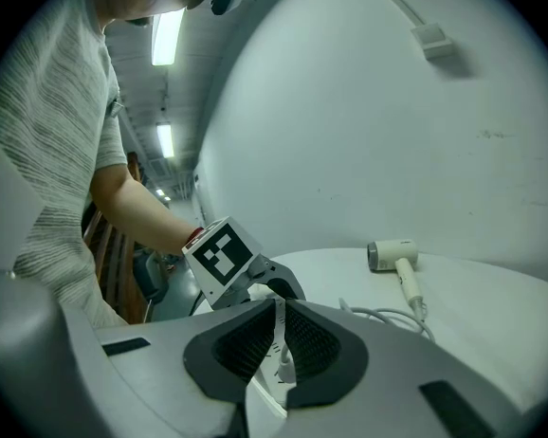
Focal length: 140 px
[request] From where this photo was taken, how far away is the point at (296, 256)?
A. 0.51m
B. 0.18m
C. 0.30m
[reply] A.
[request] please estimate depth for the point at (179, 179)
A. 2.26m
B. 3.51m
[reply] B.
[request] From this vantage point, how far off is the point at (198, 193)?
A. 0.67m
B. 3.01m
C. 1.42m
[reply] B.
